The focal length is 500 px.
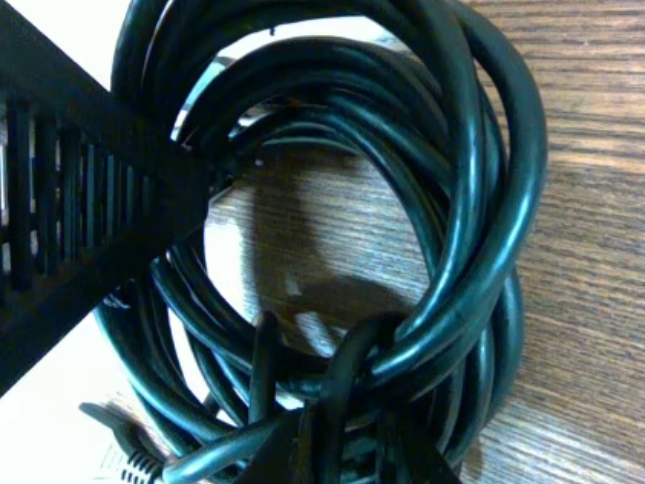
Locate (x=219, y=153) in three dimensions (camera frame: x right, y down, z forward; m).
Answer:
(-0.025, -0.022, 0.126)

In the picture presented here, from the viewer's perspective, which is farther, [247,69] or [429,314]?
[247,69]

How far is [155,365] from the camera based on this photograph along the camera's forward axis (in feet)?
0.418

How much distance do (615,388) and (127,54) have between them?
0.396 ft

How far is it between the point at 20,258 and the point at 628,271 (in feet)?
0.333

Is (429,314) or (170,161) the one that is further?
(170,161)

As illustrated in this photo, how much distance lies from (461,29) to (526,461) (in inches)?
3.48

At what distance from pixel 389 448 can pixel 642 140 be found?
73 mm

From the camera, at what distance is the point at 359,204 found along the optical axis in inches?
4.91

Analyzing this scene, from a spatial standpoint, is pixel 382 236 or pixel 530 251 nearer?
pixel 530 251

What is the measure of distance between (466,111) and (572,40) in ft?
0.115

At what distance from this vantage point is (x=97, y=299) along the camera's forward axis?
0.293ft

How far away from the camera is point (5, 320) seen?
0.217 feet

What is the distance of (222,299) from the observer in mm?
125

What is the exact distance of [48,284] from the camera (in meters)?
0.075

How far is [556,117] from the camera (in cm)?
9.8

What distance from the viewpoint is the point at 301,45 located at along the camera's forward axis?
0.107 m

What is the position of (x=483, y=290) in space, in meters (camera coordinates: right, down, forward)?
(0.027, 0.008, 0.081)

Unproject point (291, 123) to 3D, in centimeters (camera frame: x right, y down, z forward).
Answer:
(-0.7, -2.8, 11.7)

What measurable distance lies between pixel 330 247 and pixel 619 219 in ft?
0.221

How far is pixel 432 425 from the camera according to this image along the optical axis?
99 mm
